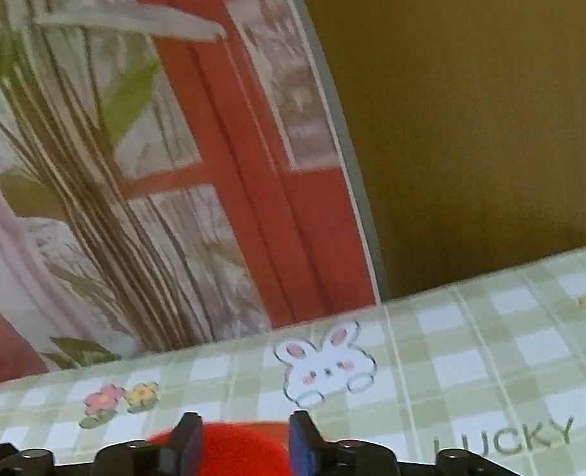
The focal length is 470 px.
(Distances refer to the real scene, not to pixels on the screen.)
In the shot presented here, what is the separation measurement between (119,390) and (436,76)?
1.244 ft

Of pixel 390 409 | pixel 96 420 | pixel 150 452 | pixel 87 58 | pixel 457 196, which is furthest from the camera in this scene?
pixel 457 196

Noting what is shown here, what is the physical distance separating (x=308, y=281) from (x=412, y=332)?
0.357 feet

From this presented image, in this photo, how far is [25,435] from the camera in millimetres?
361

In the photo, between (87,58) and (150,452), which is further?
(87,58)

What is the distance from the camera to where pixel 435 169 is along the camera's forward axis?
1.311ft

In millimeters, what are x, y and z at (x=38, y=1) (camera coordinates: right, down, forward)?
(-183, -188, 296)

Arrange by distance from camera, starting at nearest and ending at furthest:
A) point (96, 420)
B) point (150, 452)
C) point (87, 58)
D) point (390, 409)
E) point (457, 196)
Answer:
point (150, 452)
point (390, 409)
point (87, 58)
point (96, 420)
point (457, 196)

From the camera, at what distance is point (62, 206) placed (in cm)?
38.8

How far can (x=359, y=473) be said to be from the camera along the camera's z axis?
79 mm

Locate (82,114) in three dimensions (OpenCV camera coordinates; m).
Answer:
(-0.162, -0.102, 0.346)

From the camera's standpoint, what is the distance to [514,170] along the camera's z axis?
398mm

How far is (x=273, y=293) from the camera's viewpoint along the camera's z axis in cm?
43.6

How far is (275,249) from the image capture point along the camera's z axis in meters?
0.412

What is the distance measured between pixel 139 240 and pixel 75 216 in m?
0.062

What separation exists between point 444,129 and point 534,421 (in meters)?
0.239

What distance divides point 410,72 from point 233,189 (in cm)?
17.1

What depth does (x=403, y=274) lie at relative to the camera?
1.439 feet

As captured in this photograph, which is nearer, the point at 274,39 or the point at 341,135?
the point at 274,39

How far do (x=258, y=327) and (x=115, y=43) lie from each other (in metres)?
0.290

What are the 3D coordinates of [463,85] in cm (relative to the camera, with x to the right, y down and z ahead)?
(14.0, -12.8, 36.4)

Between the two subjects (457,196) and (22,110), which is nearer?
(22,110)

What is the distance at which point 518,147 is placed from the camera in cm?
38.6
